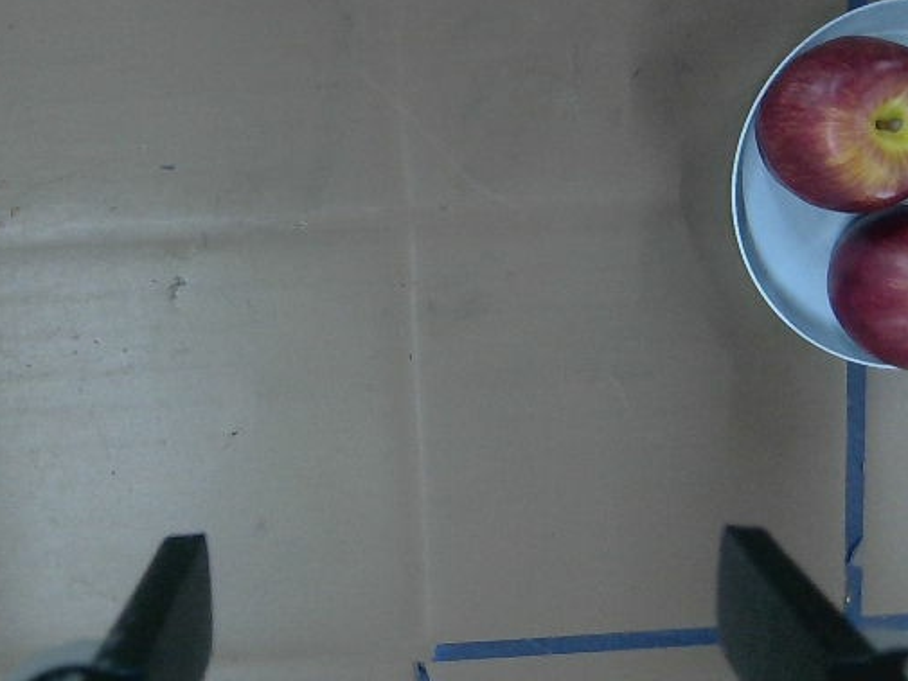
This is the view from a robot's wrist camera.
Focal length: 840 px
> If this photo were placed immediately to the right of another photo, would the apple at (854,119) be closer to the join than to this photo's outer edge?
no
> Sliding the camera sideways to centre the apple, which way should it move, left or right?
right
